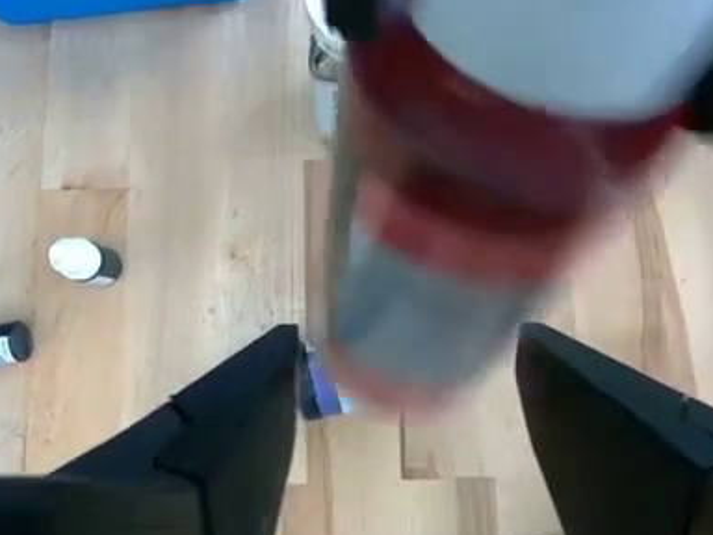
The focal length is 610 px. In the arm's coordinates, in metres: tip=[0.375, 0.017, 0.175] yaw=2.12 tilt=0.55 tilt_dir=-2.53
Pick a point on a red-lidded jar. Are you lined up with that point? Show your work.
Red-lidded jar: pixel (556, 21)
Going straight down, the gripper lands at: (423, 357)
Offset right in the image ~ 0.004 m
Offset up in the image ~ 0.021 m
Image right, in the arm's axes = (cos(yaw), sin(yaw)) = (cos(2.12), sin(2.12)) = (-0.522, 0.853)
Image up, in the arm's axes = (-sin(yaw), cos(yaw)) = (-0.853, -0.522)
Move = offset right * image right + offset up * image up = 0.004 * (-0.522, 0.853) + 0.021 * (-0.853, -0.522) = (-0.020, -0.008) m
New position = tip + move = (0.375, 0.017) + (-0.020, -0.008) = (0.355, 0.009) m
Length of the move = sqrt((-0.020)**2 + (-0.008)**2) = 0.022 m
Lined up (within 0.02 m)? 0.022 >= 0.02, so no
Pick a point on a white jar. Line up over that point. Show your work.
White jar: pixel (324, 51)
Going straight down, the gripper lands at: (423, 357)
Offset right in the image ~ -0.030 m
Offset up in the image ~ 0.110 m
Image right, in the arm's axes = (cos(yaw), sin(yaw)) = (cos(2.12), sin(2.12)) = (-0.522, 0.853)
Image up, in the arm's axes = (-sin(yaw), cos(yaw)) = (-0.853, -0.522)
Move = offset right * image right + offset up * image up = -0.030 * (-0.522, 0.853) + 0.110 * (-0.853, -0.522) = (-0.078, -0.083) m
New position = tip + move = (0.375, 0.017) + (-0.078, -0.083) = (0.297, -0.066) m
Length of the move = sqrt((-0.078)**2 + (-0.083)**2) = 0.114 m
Lined up before the move (within 0.02 m)? 0.114 >= 0.02, so no
